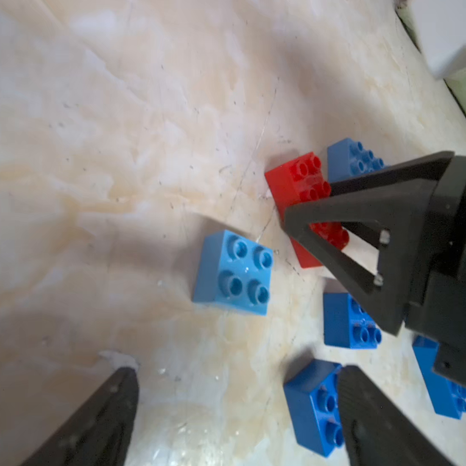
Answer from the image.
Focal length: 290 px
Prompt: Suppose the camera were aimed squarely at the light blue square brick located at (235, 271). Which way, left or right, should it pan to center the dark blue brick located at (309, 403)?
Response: Right.

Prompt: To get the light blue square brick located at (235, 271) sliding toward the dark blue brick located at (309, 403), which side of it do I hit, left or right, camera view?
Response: Left.

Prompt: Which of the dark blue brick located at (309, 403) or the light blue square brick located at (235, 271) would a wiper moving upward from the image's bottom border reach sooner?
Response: The dark blue brick.

